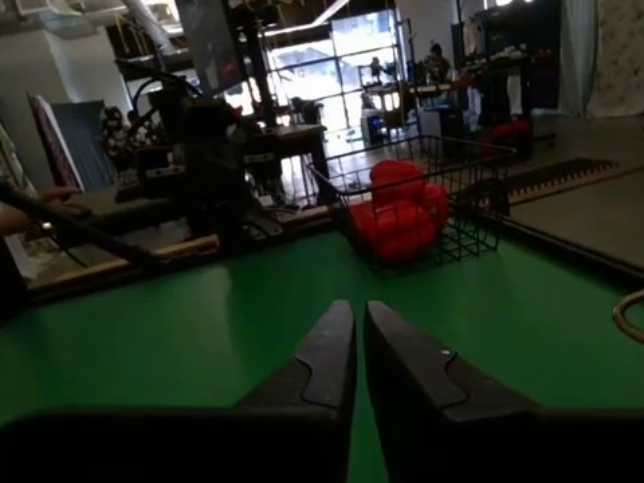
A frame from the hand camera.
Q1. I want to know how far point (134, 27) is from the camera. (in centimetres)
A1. The camera is 527.1 cm from point (134, 27).

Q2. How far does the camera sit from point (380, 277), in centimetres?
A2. Around 55.2 cm.

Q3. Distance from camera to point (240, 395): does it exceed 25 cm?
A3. yes

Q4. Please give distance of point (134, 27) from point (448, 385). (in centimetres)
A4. It's about 626.9 cm.

